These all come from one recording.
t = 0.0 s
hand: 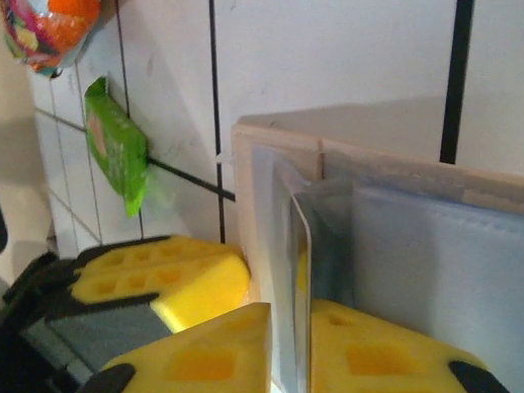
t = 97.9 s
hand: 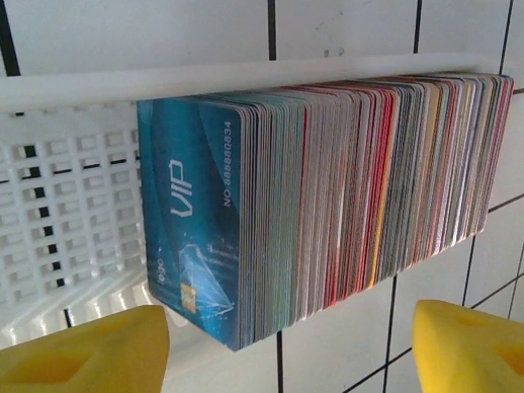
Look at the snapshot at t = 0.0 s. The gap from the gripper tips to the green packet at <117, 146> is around 164 millimetres.
